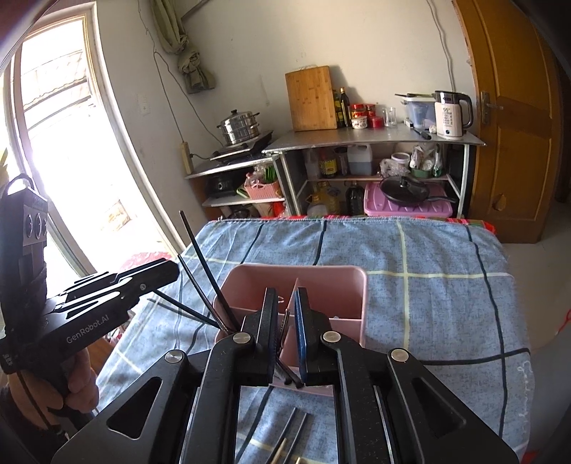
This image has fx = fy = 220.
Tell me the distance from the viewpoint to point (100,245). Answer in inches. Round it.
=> 106 inches
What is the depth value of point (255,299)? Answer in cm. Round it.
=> 26 centimetres
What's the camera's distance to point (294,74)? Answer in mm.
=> 1150 millimetres
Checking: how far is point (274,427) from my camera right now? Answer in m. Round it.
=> 0.20 metres
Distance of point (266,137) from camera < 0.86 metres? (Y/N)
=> N
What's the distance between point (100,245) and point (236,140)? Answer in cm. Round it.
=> 315 centimetres
